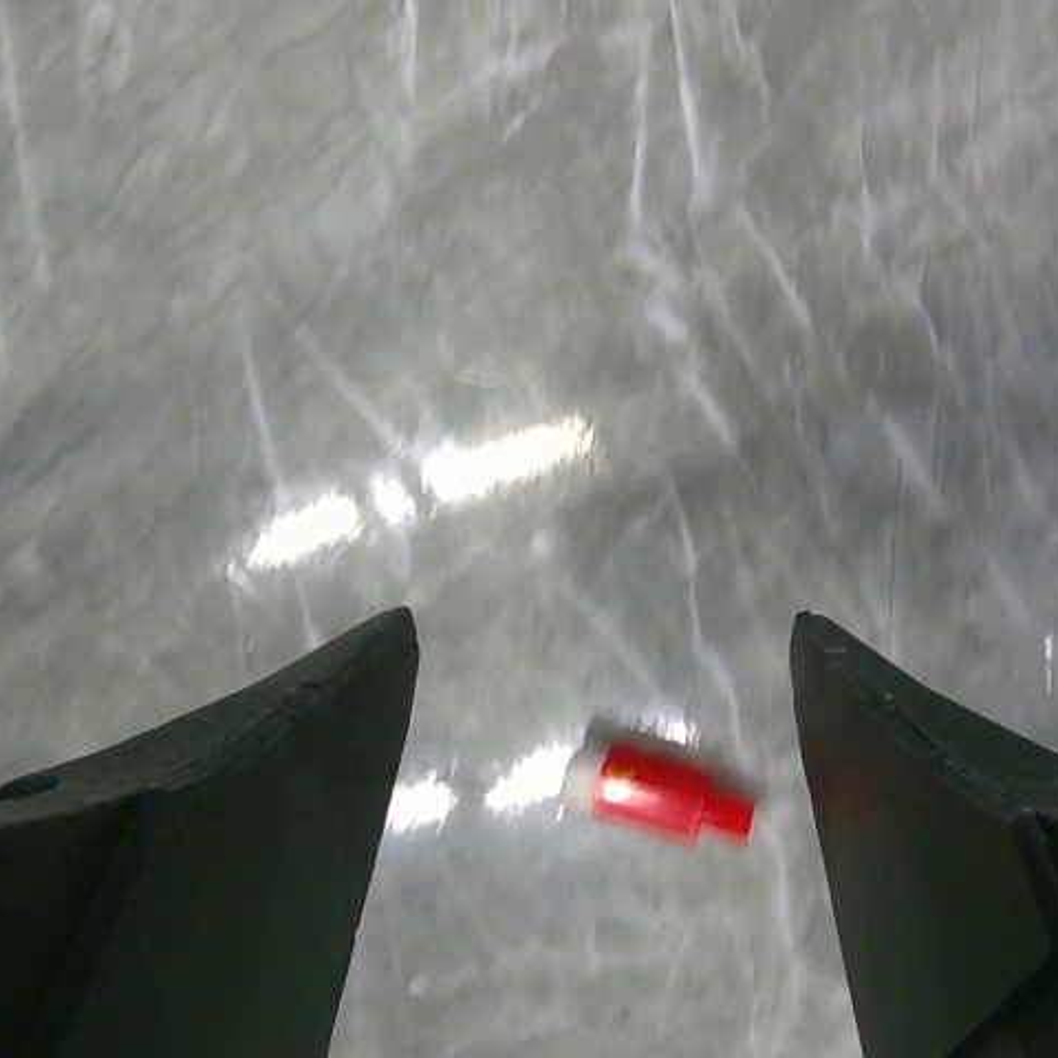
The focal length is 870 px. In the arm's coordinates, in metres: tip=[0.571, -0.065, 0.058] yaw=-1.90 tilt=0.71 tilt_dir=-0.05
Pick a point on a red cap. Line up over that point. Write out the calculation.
Red cap: at (657, 790)
Going straight down, the gripper lands at: (644, 581)
Offset right in the image ≈ 0.004 m
Offset up in the image ≈ -0.044 m
Image right, in the arm's axes = (cos(yaw), sin(yaw)) = (cos(-1.90), sin(-1.90)) = (-0.323, -0.946)
Image up, in the arm's axes = (-sin(yaw), cos(yaw)) = (0.946, -0.323)
Move = offset right · image right + offset up · image up = 0.004 · (-0.323, -0.946) + (-0.044) · (0.946, -0.323) = (-0.043, 0.010) m
Goal = tip + move = (0.571, -0.065) + (-0.043, 0.010) = (0.528, -0.055) m
Length of the move = √((-0.043)² + 0.010²) = 0.044 m
Lined up to begin with (within 0.02 m)? 0.044 ≥ 0.02, so no
